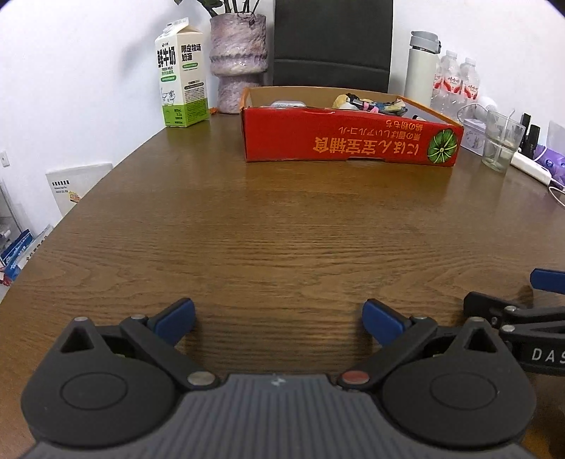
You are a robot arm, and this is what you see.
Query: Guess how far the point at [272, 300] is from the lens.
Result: Roughly 16.2 centimetres.
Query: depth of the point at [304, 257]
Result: Roughly 19.2 centimetres.
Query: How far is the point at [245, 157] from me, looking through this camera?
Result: Roughly 31.8 centimetres.
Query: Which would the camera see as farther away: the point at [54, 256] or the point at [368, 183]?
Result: The point at [368, 183].
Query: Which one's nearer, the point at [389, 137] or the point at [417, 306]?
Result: The point at [417, 306].
